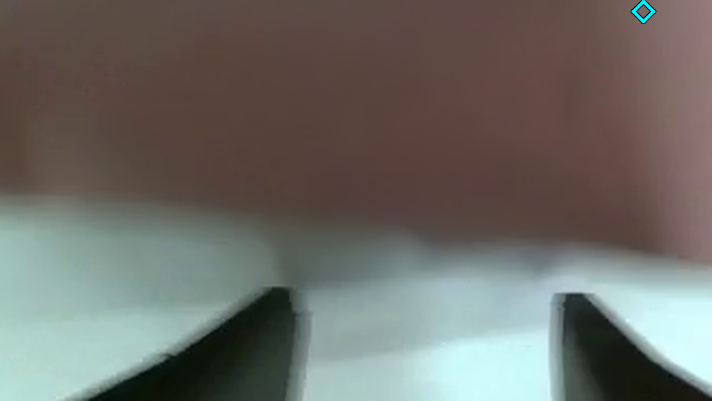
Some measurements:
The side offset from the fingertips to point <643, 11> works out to 3 cm right.
